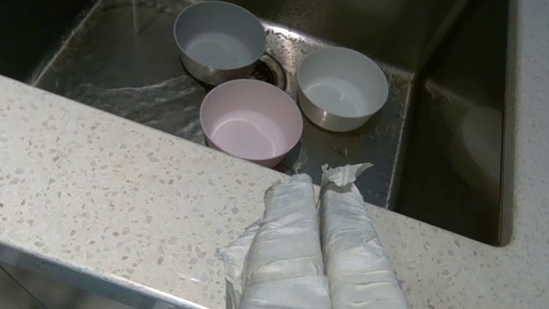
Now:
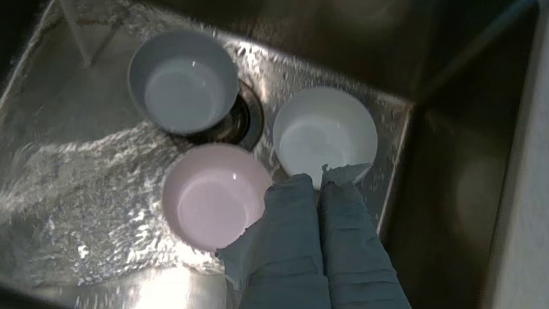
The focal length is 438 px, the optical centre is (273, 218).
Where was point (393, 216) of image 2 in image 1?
[406, 155]
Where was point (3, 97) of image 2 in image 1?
[61, 52]
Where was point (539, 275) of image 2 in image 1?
[548, 95]
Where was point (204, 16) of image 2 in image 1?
[235, 2]
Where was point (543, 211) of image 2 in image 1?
[541, 55]
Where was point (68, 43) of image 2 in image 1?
[120, 18]
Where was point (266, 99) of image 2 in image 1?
[287, 66]
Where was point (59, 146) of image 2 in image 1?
[106, 89]
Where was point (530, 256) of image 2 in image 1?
[537, 82]
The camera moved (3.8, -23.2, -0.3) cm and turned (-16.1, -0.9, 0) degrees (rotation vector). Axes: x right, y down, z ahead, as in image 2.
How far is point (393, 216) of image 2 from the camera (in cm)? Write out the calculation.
Same point in image 1: (406, 155)
Lens distortion: small
Corrected for the turn = (406, 155) rotated by (16.1, 0.9, 0) degrees = (425, 20)
Disparity in y = 20 - 216 = -196 px
Pixels from centre = 20 - 218 = -198 px
Depth = (focal length * move down - pixels from centre * move ahead) / disparity = (438 * (-23.2) - (-198) * (-0.3)) / (-196) = (-10161.6 - 59.4) / (-196) = -10221 / (-196) = 52.1 cm
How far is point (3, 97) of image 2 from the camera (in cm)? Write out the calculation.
Same point in image 1: (61, 52)
Lens distortion: small
Corrected for the turn = (61, 52) rotated by (16.1, 0.9, 0) degrees = (35, -108)
Disparity in y = -108 - 97 = -205 px
Pixels from centre = -108 - 218 = -326 px
Depth = (focal length * move down - pixels from centre * move ahead) / disparity = (438 * (-23.2) - (-326) * (-0.3)) / (-205) = (-10161.6 - 97.8) / (-205) = -10259.4 / (-205) = 50.0 cm
